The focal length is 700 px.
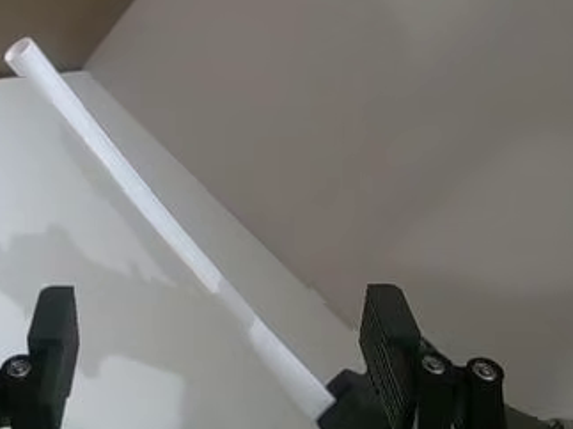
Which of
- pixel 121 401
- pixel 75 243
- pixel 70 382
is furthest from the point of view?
pixel 75 243

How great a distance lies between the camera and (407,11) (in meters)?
0.65

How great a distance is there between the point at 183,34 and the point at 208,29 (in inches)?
1.08

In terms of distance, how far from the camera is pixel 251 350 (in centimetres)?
55.7

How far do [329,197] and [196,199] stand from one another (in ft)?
0.44

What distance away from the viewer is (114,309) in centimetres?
45.8

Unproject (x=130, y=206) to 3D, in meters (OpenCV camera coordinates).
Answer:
(-0.133, -0.007, 0.585)

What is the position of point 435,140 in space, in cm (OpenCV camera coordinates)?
(13.7, -7.0, 67.0)

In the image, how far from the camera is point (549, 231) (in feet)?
2.19

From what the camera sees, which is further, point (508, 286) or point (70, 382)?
point (508, 286)

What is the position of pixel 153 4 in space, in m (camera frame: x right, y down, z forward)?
(-0.138, -0.218, 0.701)

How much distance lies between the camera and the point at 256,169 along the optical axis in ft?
2.39

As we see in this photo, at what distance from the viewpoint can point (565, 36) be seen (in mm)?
615

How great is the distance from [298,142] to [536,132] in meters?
0.22

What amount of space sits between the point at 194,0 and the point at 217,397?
1.335 feet

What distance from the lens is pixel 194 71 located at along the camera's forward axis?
0.71 m

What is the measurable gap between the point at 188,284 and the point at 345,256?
217 millimetres

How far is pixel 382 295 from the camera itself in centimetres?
17.9

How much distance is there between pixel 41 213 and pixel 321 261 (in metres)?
0.34

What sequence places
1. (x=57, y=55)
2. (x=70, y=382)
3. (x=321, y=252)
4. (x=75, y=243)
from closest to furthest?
(x=70, y=382) < (x=75, y=243) < (x=57, y=55) < (x=321, y=252)

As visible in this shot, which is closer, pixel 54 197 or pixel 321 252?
pixel 54 197

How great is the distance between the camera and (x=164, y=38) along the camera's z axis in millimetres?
710

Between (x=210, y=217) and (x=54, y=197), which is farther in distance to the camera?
(x=210, y=217)
